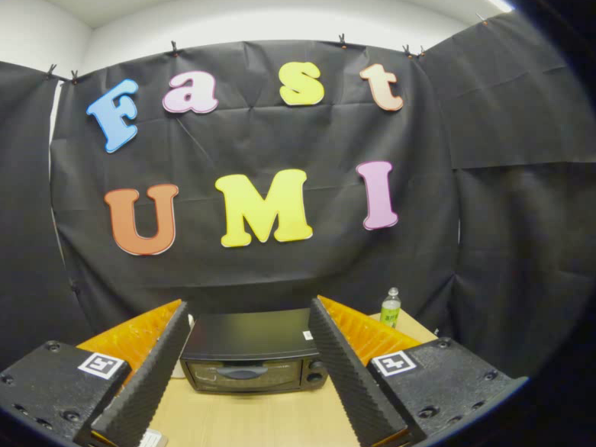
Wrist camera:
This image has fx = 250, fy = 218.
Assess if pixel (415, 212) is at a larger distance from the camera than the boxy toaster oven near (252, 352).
yep
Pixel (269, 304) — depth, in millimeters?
880 mm
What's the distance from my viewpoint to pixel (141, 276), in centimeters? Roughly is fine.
78 cm
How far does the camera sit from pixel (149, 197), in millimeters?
776 mm
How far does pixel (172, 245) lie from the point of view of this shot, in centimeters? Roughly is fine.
80 cm
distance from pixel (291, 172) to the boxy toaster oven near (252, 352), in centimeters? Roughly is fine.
68 cm
